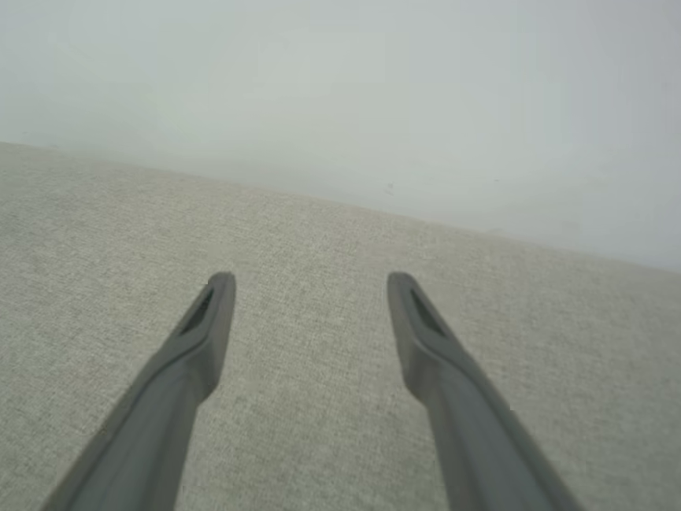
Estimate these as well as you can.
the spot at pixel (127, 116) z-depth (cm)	53.1
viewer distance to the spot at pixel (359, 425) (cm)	16.5
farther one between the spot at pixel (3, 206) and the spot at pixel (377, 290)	spot at pixel (3, 206)
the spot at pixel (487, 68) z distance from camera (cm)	37.9
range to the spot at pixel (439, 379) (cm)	7.6
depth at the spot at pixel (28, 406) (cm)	15.7
